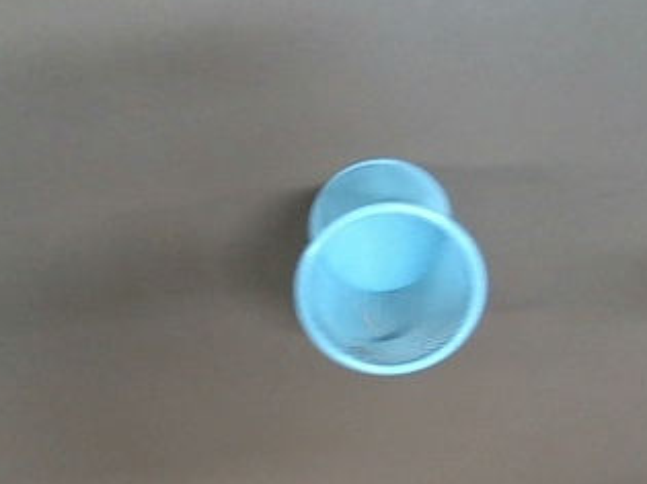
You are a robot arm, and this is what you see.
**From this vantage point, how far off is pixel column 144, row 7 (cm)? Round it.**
43 centimetres.

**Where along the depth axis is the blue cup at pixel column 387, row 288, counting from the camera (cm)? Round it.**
48 centimetres.

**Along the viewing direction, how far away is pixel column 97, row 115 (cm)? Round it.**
45 centimetres.

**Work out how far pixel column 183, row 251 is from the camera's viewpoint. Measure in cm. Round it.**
48 centimetres.

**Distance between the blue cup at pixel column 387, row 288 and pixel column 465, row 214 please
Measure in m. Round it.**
0.06 metres.

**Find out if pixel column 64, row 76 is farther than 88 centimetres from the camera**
No.

